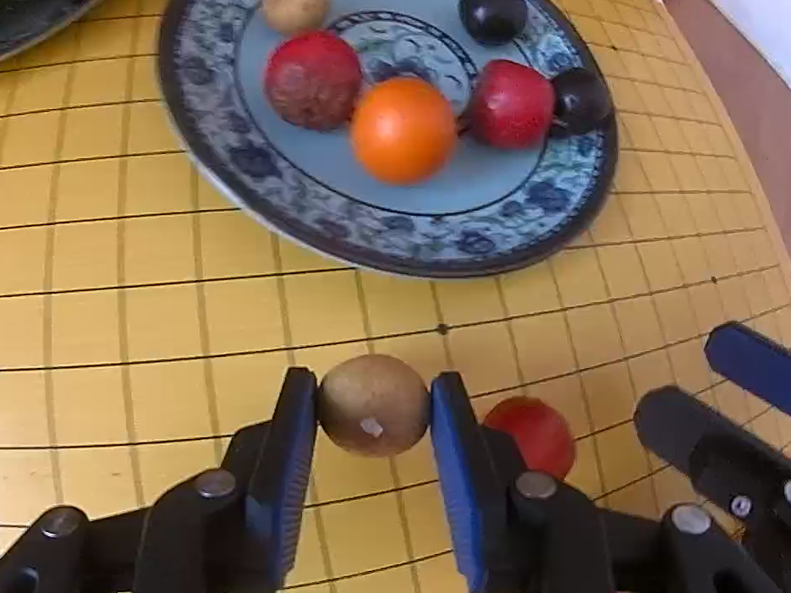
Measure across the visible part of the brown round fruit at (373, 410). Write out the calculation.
True size ≈ 2.3 cm
Edges: (373, 354), (373, 455)
Size in the image = 455 - 354 = 101 px
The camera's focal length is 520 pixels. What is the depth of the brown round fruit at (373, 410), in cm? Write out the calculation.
Distance = focal length × true size / size in the image = 520 × 2.3 / 101 = 11.8 cm
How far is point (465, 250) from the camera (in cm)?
15.5
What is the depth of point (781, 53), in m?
0.319
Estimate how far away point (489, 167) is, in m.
0.180
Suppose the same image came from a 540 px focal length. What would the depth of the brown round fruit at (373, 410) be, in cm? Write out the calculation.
Distance = focal length × true size / size in the image = 540 × 2.3 / 101 = 12.3 cm
